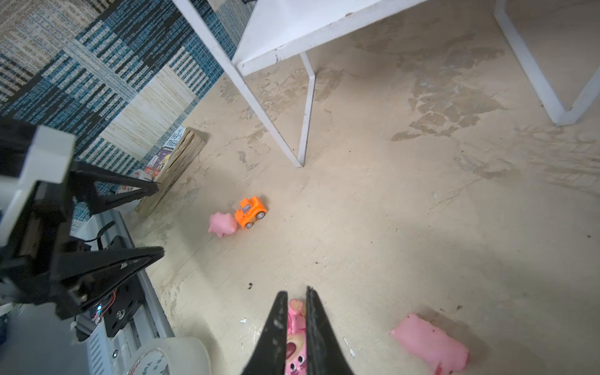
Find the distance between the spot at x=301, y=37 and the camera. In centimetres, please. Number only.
16.8
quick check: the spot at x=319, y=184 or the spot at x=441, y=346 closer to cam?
spot at x=441, y=346
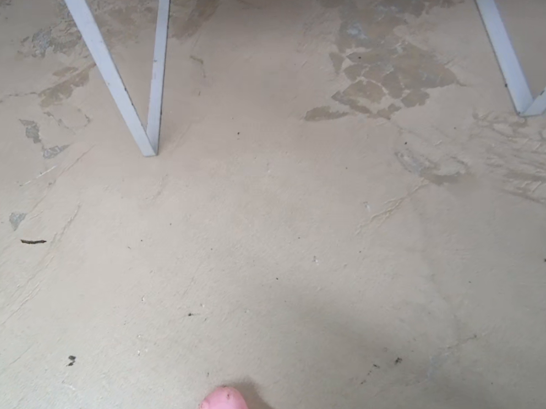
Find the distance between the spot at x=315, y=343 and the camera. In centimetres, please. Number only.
25.0
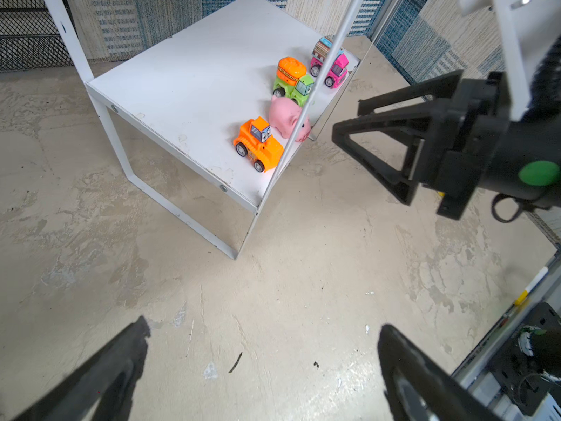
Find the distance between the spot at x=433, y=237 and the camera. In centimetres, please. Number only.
47.5
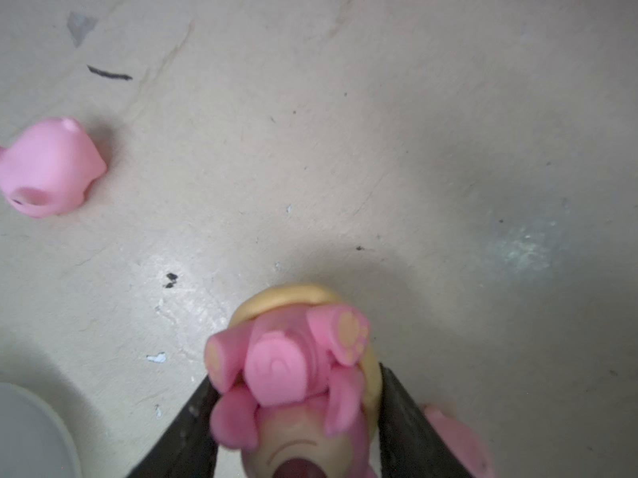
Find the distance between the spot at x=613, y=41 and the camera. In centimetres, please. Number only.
13.6
